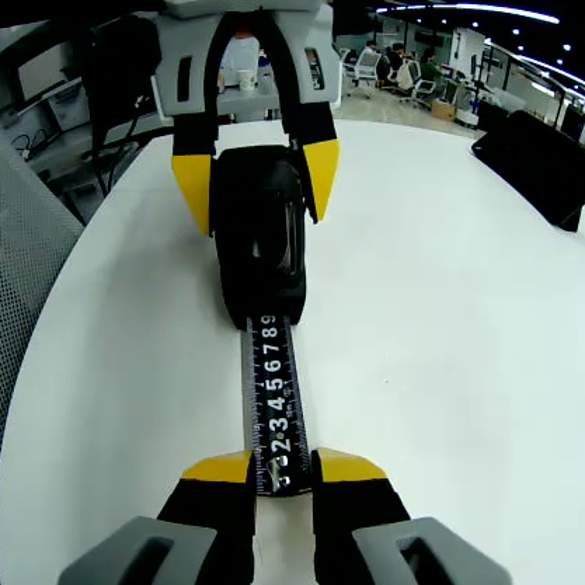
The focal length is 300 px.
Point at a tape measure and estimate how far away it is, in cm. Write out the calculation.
Location: (278, 417)
Opposite edges: (251, 408), (300, 402)
Apparent size = √((300 − 251)² + (408 − 402)²) = 49 px
Real size ≈ 2.2 cm
Distance from the camera = focal length × real size ÷ apparent size = 300 × 2.2 ÷ 49 = 13.5 cm
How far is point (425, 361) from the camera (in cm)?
15.3
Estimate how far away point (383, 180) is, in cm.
28.8
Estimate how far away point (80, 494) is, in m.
0.107
